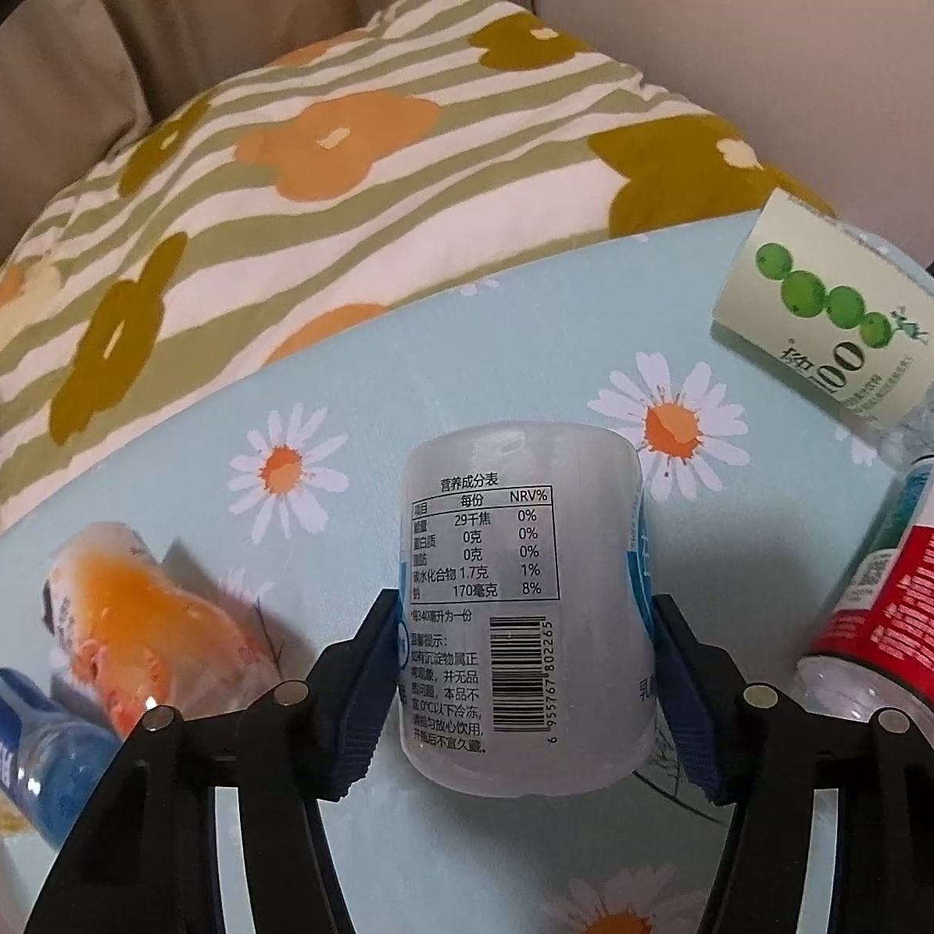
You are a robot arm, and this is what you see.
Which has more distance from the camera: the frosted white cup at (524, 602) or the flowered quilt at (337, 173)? the flowered quilt
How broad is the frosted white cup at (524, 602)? 1.9 inches
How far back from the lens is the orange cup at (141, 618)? 4.0 inches
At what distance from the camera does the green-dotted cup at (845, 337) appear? 5.2 inches
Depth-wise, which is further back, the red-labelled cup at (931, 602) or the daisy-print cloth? the daisy-print cloth
